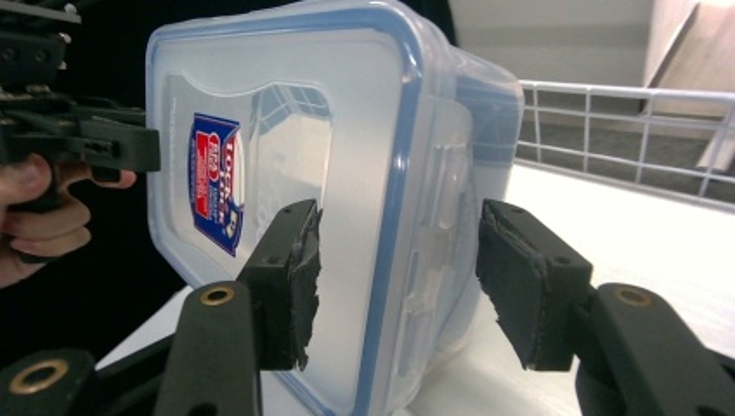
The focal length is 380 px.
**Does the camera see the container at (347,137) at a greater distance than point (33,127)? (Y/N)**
N

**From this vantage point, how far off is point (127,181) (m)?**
0.260m from the camera.

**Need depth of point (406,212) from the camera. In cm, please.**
It's 8.6cm away.

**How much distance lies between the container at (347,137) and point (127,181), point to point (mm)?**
Somewhere around 230mm.

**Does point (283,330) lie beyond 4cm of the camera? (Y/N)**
Y

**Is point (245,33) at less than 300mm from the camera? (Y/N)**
Y

